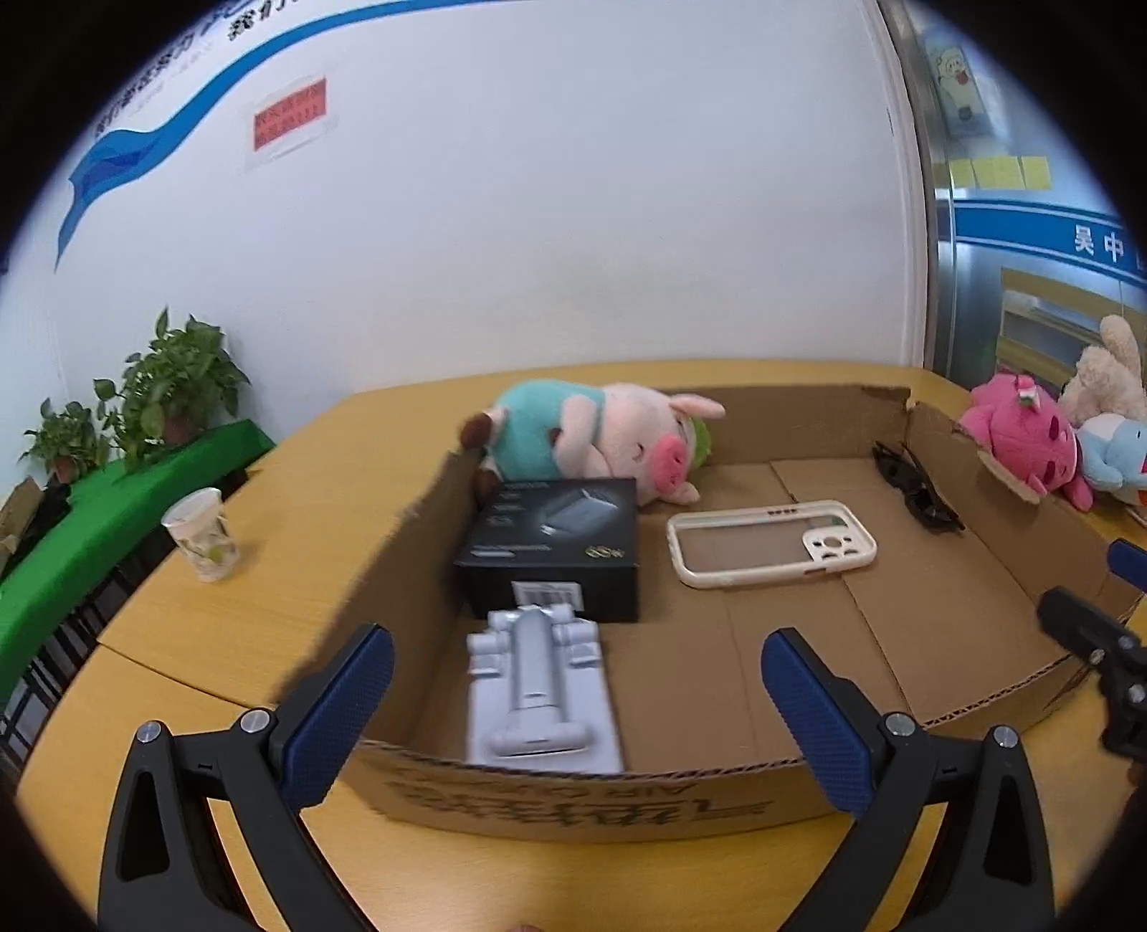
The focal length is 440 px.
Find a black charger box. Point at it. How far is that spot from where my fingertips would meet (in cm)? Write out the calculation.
Where the fingertips would meet: pixel (575, 610), depth: about 13.1 cm
Black charger box: pixel (543, 542), depth: about 25.3 cm
Forward = object depth - fingertip depth = 25.3 - 13.1 = 12.2 cm
Right of the fingertips: about -1.8 cm
Down from the fingertips: about -0.8 cm
Straight-line distance = sqrt(forward^2 + right^2 + down^2) = sqrt(12.2^2 + (-1.8)^2 + (-0.8)^2) = 12.4 cm
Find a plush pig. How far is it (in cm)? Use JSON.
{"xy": [547, 429], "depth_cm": 31.8}
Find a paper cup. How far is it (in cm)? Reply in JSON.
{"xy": [197, 525], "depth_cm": 28.6}
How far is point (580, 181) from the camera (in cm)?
68.0
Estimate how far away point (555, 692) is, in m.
0.189
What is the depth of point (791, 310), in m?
0.783
